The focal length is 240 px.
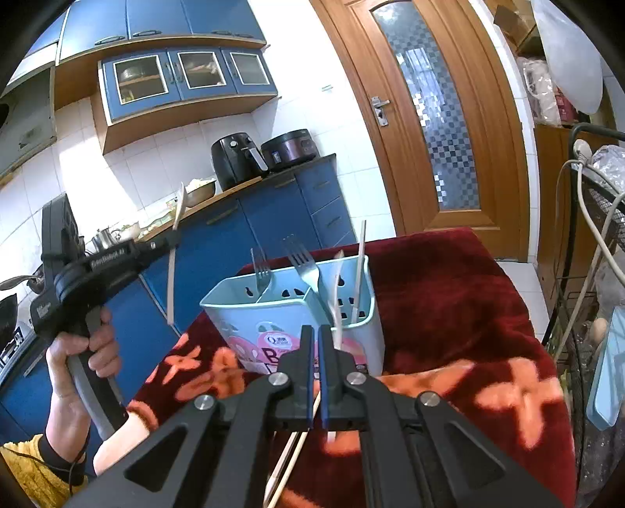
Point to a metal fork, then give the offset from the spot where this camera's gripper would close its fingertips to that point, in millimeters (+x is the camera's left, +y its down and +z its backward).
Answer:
(307,269), offset (7, -38, -121)

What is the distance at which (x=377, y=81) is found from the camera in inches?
37.78

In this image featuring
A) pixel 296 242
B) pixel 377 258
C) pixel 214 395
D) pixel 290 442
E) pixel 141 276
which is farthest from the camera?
pixel 141 276

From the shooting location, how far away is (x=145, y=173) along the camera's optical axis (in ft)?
3.112

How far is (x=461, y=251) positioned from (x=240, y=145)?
43.69 inches

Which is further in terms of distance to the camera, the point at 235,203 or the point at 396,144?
the point at 396,144

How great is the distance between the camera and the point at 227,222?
84.1cm

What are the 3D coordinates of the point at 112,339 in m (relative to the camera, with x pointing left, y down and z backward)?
(0.184, 0.062, -0.155)

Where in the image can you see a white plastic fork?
(336, 296)

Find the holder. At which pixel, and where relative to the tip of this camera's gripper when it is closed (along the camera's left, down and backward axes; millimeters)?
(273, 317), offset (38, 5, -86)

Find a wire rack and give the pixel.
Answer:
(586, 273)

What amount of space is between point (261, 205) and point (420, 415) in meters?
0.992

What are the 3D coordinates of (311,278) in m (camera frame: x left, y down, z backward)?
(0.001, 0.008, -0.252)

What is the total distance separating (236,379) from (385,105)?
1369 mm

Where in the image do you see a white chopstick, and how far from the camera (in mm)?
(359, 269), 225 mm

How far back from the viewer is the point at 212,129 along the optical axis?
123.3 cm

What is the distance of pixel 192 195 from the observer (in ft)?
3.014

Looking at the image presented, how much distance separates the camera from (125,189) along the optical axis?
87.0 centimetres

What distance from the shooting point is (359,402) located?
0.074 m

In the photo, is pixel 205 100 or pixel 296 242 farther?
pixel 205 100

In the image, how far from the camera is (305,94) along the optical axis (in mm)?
1198

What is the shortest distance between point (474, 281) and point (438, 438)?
0.289 metres
